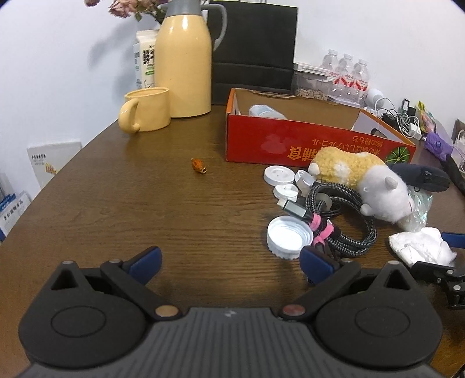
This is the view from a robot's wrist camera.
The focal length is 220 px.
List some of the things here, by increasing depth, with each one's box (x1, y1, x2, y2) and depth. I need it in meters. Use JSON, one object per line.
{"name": "plush dog toy", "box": [308, 147, 414, 223], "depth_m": 0.169}
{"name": "white plastic bottle cap", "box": [267, 216, 313, 260], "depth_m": 0.179}
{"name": "white plastic bottle cap", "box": [295, 170, 315, 197], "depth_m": 0.232}
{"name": "white plastic bottle cap", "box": [273, 184, 298, 202], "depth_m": 0.240}
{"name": "red cardboard box", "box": [226, 89, 416, 167], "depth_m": 0.264}
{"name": "white plastic bottle cap", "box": [264, 165, 294, 186], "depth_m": 0.267}
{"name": "small orange brown object", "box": [191, 158, 206, 174], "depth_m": 0.282}
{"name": "yellow mug", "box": [118, 87, 171, 133], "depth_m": 0.377}
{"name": "white milk carton", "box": [133, 30, 158, 89], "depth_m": 0.432}
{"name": "clear plastic container", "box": [292, 71, 332, 101], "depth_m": 0.553}
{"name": "clear plastic water bottle", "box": [320, 49, 339, 82], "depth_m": 0.581}
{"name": "clear plastic water bottle", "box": [334, 54, 354, 86], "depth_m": 0.591}
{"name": "clear plastic water bottle", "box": [349, 59, 369, 92], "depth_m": 0.591}

